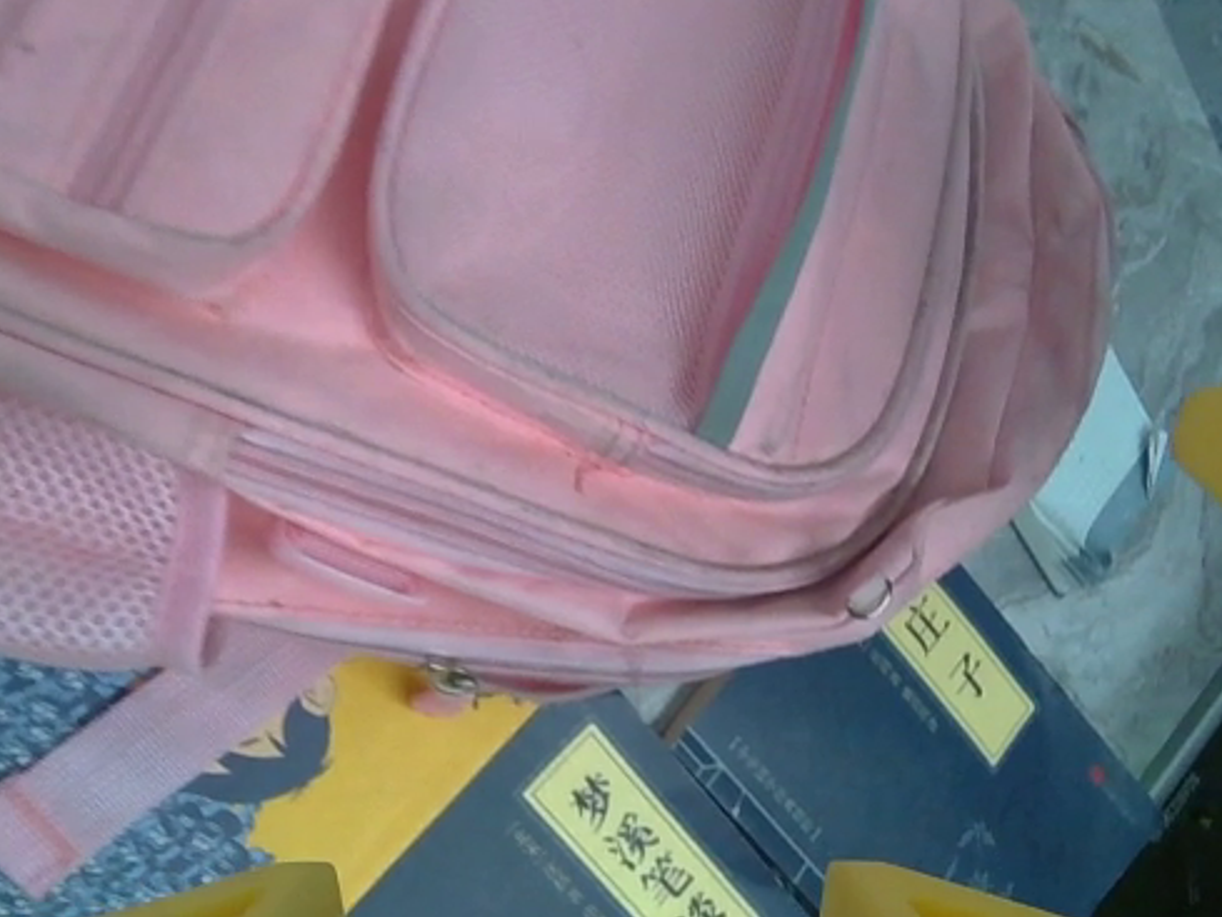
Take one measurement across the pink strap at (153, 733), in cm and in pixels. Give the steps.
Physical size ≈ 2.6 cm
Endpoints: (127, 697), (189, 781)
Size in the image = sqrt((189 - 127)^2 + (781 - 697)^2) = 104 px
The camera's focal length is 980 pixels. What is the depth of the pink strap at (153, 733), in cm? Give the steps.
Depth = focal length * physical size / size in the image = 980 * 2.6 / 104 = 24.5 cm
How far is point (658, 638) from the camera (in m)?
0.243
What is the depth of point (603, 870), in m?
0.297
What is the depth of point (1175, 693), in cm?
44.5
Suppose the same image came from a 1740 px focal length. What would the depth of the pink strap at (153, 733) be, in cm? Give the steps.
Depth = focal length * physical size / size in the image = 1740 * 2.6 / 104 = 43.5 cm
